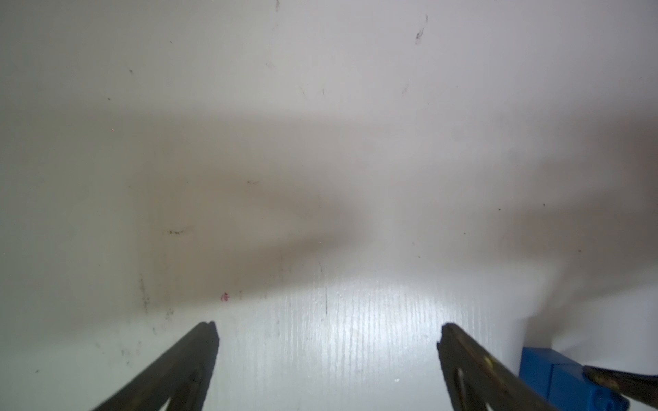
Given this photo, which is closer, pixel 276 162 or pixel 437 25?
pixel 276 162

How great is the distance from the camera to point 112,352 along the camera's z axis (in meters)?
0.115

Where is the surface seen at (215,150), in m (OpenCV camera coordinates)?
(-0.061, -0.027, 0.124)

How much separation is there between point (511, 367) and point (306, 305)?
16.9 centimetres

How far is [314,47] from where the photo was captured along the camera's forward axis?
13.5 centimetres

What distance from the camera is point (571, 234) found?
0.610 feet

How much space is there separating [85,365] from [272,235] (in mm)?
106

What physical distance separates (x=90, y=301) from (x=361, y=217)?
14.6 centimetres

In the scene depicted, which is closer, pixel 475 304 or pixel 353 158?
pixel 353 158

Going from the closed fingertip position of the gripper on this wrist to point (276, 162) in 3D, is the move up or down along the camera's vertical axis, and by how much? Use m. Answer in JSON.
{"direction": "up", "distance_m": 0.073}

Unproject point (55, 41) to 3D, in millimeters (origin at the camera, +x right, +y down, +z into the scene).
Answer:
(-128, -71, 107)

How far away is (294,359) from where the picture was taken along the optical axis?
0.136 m

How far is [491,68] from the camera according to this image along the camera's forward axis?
165 mm

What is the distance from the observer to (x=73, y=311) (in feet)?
0.364

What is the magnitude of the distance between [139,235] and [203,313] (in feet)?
0.165

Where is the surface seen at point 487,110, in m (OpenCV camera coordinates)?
(0.115, -0.063, 0.164)

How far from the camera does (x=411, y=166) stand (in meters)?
0.151

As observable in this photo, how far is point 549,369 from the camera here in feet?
0.529

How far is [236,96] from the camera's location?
12.6 cm

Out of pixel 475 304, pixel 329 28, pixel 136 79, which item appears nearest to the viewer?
pixel 136 79

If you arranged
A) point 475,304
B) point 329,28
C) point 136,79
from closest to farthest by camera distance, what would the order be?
point 136,79
point 329,28
point 475,304

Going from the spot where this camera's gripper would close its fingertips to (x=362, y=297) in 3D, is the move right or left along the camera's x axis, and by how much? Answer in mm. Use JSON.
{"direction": "right", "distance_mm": 22}

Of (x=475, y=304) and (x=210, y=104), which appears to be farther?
(x=475, y=304)

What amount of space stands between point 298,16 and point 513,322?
0.248 m

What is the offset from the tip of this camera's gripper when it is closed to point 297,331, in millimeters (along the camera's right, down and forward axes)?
(-18, 20, 41)

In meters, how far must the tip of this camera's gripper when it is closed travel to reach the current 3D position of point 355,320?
0.055

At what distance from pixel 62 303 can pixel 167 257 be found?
4.9 centimetres
